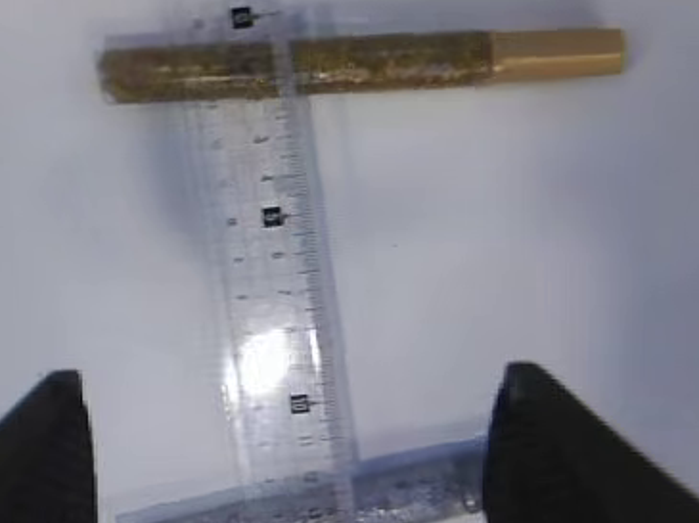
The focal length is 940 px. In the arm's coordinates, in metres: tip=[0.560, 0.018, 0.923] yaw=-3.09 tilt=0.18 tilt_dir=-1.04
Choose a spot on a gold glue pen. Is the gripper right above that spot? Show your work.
Gold glue pen: pixel (359, 60)
Going straight down, the gripper lands at: (317, 159)
Gap right in the picture ≈ 0.009 m
Gap up in the picture ≈ 0.028 m
Picture right, in the arm's axes = (cos(yaw), sin(yaw)) = (cos(-3.09), sin(-3.09)) = (-0.999, -0.052)
Picture up, in the arm's axes = (-sin(yaw), cos(yaw)) = (0.052, -0.999)
Move = gap right × picture right + gap up × picture up = 0.009 × (-0.999, -0.052) + 0.028 × (0.052, -0.999) = (-0.008, -0.028) m
New position = tip + move = (0.560, 0.018) + (-0.008, -0.028) = (0.552, -0.010) m
Distance to move = √((-0.008)² + (-0.028)²) = 0.029 m
Lined up (within 0.02 m)? 0.029 ≥ 0.02, so no
